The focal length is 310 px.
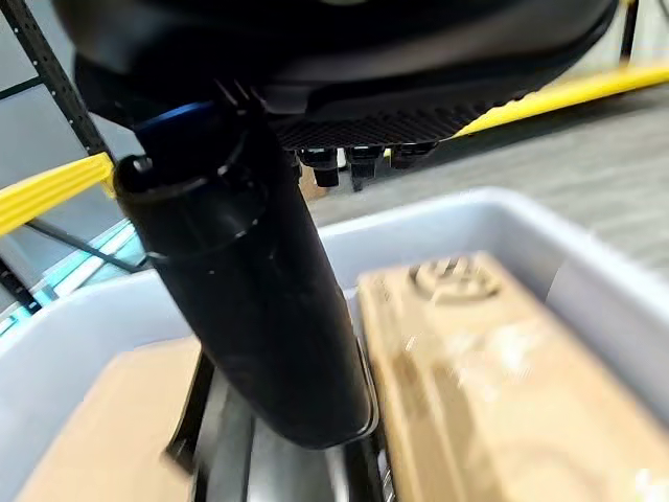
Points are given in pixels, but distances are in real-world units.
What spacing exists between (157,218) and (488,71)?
2.22 inches

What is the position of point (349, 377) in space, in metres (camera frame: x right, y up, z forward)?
(0.004, -0.031, 0.084)

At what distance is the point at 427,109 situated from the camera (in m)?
0.06

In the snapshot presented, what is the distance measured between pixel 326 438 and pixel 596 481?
4.39 inches

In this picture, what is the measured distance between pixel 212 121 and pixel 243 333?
37mm

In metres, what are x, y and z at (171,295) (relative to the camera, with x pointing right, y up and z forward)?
(-0.031, -0.006, 0.060)

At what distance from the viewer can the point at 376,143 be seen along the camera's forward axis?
72mm

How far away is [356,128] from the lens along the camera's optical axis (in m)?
0.06

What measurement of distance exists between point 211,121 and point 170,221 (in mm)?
16

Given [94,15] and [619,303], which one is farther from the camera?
[619,303]

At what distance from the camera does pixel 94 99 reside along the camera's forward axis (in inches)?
1.94

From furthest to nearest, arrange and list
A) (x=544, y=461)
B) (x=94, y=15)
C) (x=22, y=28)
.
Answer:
(x=22, y=28)
(x=544, y=461)
(x=94, y=15)

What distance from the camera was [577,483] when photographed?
120 mm

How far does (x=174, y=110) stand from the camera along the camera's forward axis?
47 millimetres

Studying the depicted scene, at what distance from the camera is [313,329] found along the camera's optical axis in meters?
0.07

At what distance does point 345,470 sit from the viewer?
14.7cm

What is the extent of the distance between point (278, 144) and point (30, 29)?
1.00m

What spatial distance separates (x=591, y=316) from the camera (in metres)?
0.18

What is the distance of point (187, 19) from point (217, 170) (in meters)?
0.02

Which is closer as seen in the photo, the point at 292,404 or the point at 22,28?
the point at 292,404

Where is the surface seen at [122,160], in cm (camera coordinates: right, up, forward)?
(-3.5, 1.7, 5.3)

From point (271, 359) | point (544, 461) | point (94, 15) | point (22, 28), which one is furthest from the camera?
point (22, 28)

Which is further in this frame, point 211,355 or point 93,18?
point 211,355
